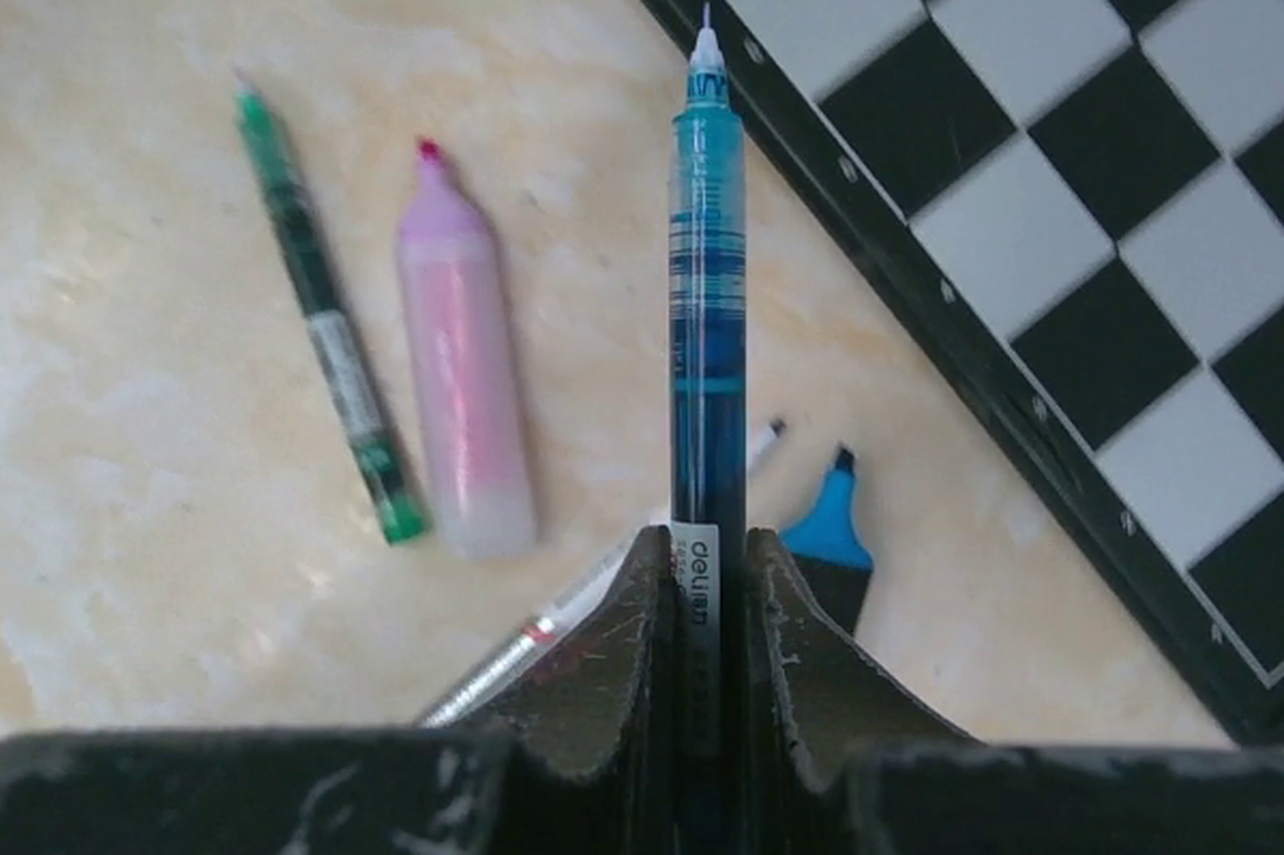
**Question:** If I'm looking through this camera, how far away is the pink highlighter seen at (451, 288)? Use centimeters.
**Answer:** 22.1 centimeters

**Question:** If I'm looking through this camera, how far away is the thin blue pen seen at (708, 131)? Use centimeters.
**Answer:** 11.4 centimeters

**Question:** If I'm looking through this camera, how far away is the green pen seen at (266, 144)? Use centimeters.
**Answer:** 22.5 centimeters

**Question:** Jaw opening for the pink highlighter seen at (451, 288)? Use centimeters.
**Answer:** 2.3 centimeters

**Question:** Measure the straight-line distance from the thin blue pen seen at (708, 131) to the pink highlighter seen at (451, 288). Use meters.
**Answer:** 0.126 meters

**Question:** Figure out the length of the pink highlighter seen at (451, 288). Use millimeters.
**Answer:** 103 millimeters

